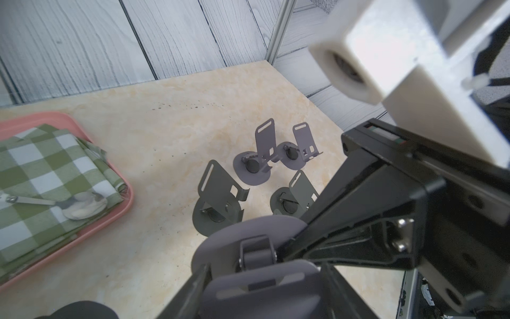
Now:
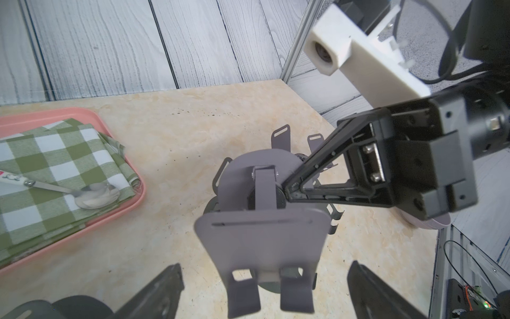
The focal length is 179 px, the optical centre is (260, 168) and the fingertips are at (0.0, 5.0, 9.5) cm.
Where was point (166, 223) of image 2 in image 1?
[157, 225]
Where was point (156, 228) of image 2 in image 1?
[147, 231]
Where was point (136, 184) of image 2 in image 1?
[123, 189]
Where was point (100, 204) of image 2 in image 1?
[88, 213]
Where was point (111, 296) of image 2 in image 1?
[111, 298]
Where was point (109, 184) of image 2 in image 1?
[95, 192]
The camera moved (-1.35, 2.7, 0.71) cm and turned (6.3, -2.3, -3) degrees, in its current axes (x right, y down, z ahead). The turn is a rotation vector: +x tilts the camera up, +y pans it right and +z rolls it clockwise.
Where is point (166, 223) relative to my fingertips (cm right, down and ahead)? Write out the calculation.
Match in image 1: (157, 225)
Lens distortion: small
With the camera's turn undone = (157, 225) rotated by (-6.3, 2.3, 3) degrees = (159, 240)
Disparity in y = 240 - 223 = 17 px
Pixels from centre = 240 - 168 = 72 px
Depth = (focal length * move down - pixels from centre * move ahead) / disparity = (179 * 2.7 - 72 * 0.71) / 17 = (483.3 - 51.12) / 17 = 432.18 / 17 = 25.4 cm
Right of the camera ~ -13.5 cm
Down from the camera ~ 7.3 cm
From the fingertips = (right, down, depth) - fingertips = (-13.5, 7.3, 25.4) - (0.0, 5.0, 9.5) = (-13.5, 2.3, 15.9) cm
Between the fingers? no
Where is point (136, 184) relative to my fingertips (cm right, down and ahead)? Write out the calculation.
Match in image 1: (123, 189)
Lens distortion: small
With the camera's turn undone = (123, 189) rotated by (-6.3, 2.3, 3) degrees = (131, 201)
Disparity in y = 201 - 184 = 17 px
Pixels from centre = 201 - 168 = 33 px
Depth = (focal length * move down - pixels from centre * move ahead) / disparity = (179 * 2.7 - 33 * 0.71) / 17 = (483.3 - 23.43) / 17 = 459.87 / 17 = 27.1 cm
Right of the camera ~ -18.9 cm
Down from the camera ~ 2.2 cm
From the fingertips = (right, down, depth) - fingertips = (-18.9, 2.2, 27.1) - (0.0, 5.0, 9.5) = (-18.9, -2.8, 17.6) cm
Between the fingers? no
